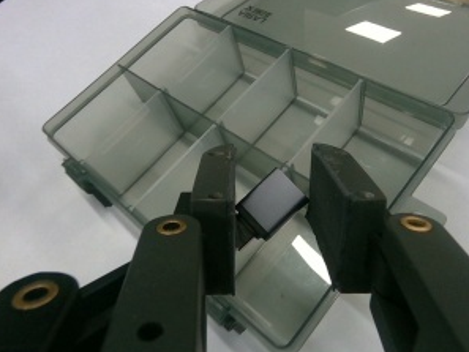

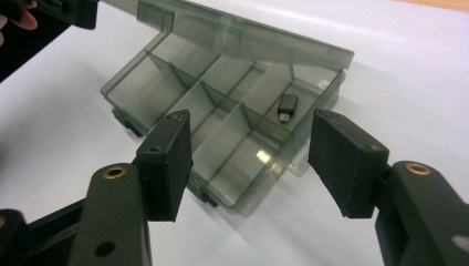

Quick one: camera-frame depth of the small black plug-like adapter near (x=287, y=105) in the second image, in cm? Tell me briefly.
Roughly 20.9cm from the viewpoint.
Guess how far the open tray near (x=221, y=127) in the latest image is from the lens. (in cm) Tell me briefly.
About 18.2cm.
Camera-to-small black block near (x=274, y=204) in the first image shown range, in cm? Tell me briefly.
9.1cm.
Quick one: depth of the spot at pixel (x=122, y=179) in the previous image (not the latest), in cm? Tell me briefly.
Close to 22.0cm.
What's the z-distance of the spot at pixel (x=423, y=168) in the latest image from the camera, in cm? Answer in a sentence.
That's 7.1cm.
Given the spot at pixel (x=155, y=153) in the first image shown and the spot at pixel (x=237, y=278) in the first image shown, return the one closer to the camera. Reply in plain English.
The spot at pixel (x=237, y=278) in the first image shown, by the look of it.
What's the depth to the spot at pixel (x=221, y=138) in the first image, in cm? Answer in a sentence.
The camera is 19.3cm from the spot at pixel (x=221, y=138) in the first image.
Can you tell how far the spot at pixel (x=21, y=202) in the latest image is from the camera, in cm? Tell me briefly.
Approximately 26.3cm.
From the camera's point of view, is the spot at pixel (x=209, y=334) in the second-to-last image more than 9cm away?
yes
